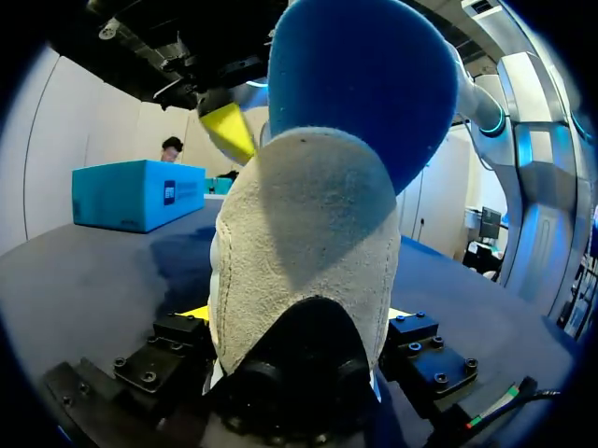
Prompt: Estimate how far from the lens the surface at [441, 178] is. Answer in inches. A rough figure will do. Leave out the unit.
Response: 80

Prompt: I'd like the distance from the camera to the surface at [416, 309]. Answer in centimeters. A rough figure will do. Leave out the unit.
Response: 17

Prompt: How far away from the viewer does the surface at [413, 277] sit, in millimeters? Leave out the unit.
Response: 247

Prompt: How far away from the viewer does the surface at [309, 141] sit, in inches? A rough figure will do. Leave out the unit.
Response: 2

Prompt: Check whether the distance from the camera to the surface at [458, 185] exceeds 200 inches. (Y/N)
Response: N

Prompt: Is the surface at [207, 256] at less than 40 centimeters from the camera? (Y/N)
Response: Y

